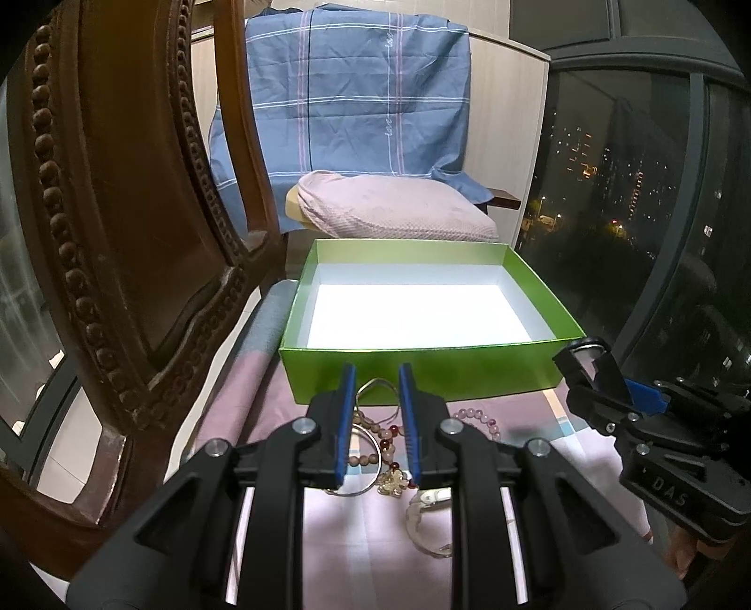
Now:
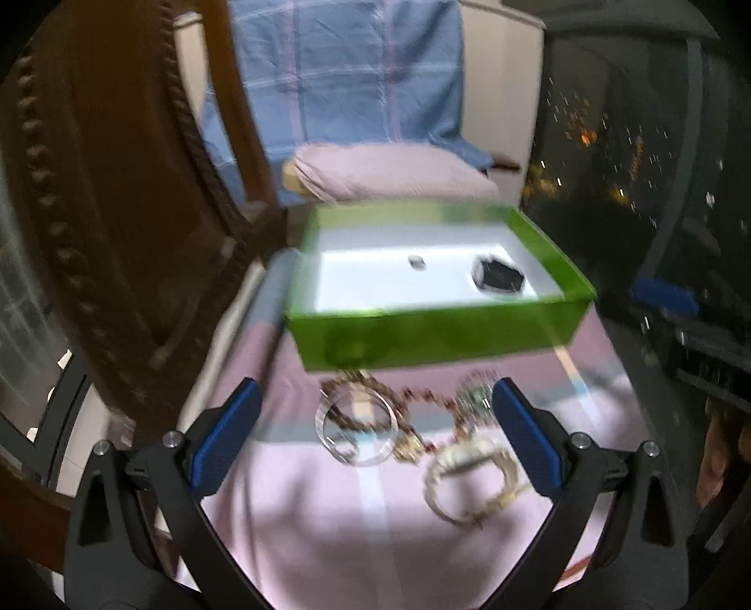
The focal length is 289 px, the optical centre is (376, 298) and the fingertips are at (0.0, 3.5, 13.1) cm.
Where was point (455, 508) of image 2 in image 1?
[435, 542]
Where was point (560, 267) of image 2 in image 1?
[550, 307]
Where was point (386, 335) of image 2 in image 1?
[376, 371]
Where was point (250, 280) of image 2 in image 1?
[246, 307]
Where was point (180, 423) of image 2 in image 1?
[172, 443]
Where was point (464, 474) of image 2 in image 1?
[444, 510]
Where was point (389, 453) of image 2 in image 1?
[373, 488]
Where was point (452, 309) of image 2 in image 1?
[443, 348]
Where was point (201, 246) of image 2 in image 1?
[200, 271]
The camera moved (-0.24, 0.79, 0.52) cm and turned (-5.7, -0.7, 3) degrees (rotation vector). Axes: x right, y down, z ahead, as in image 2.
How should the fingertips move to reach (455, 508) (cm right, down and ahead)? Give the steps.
Same point in image 1: (435, 542)
Lens distortion: too large to triangulate
Estimated depth ≈ 15.3 cm
Right of the camera ≈ 5.4 cm
Down from the camera ≈ 14.4 cm
Offset = (right, down, depth) − fingertips = (5.4, 14.4, 15.3) − (0.0, 3.5, 13.1) = (5.4, 10.9, 2.2) cm
Between the fingers? no
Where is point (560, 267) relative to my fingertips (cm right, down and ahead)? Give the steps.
Same point in image 1: (550, 307)
Lens distortion: too large to triangulate
Estimated depth ≈ 26.7 cm
Right of the camera ≈ 20.1 cm
Down from the camera ≈ -3.4 cm
Offset = (right, down, depth) − fingertips = (20.1, -3.4, 26.7) − (0.0, 3.5, 13.1) = (20.1, -6.9, 13.6) cm
Between the fingers? no
